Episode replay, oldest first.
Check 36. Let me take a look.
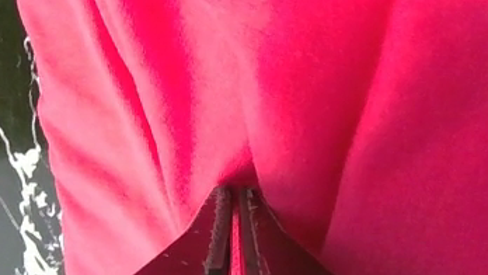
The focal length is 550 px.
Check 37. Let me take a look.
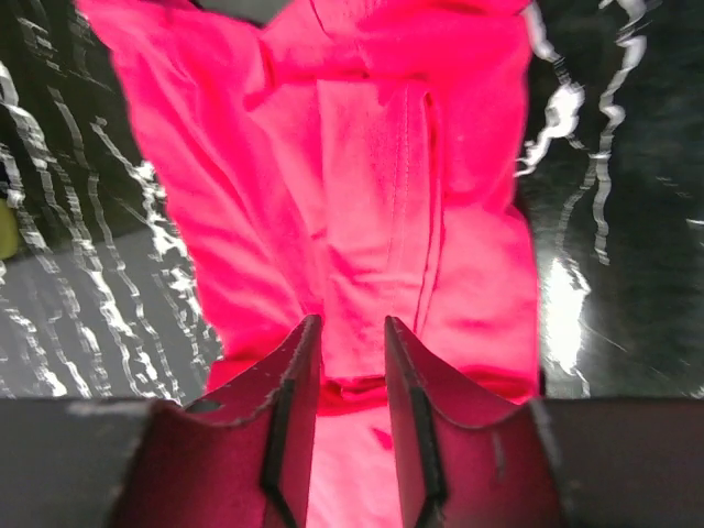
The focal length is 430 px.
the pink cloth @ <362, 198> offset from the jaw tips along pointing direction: 8 cm.
